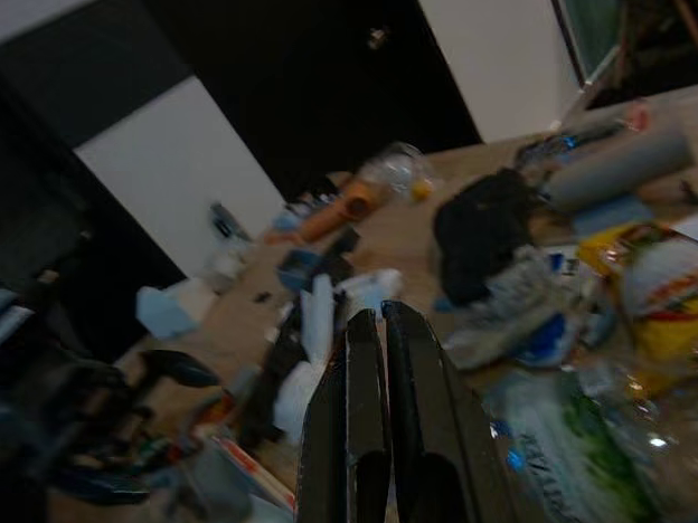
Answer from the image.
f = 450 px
> Depth estimate for the spot at (482, 421), please. Give it in inches. A rough figure will do. Answer in JSON.
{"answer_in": 3}
> Please estimate how far the spot at (166, 320) lies from the spot at (69, 406). Give it in inches. A rough figure will do. Answer in JSON.
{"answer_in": 17}
> i need the depth for the spot at (229, 379)
Give it in inches. A rough figure will do. Answer in JSON.
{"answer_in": 18}
> How far is the spot at (190, 438) away from the spot at (229, 379) (inches)? A rough figure will do. Answer in JSON.
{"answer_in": 3}
> Quick one: depth of the spot at (166, 320) (inches)? A rough figure will do. Answer in JSON.
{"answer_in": 28}
> Range to the spot at (666, 152) (inches)? A rough figure will do. Answer in JSON.
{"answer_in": 13}
> Need depth of the spot at (69, 406) from the camera. Give it in inches. A rough figure will do. Answer in JSON.
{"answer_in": 11}
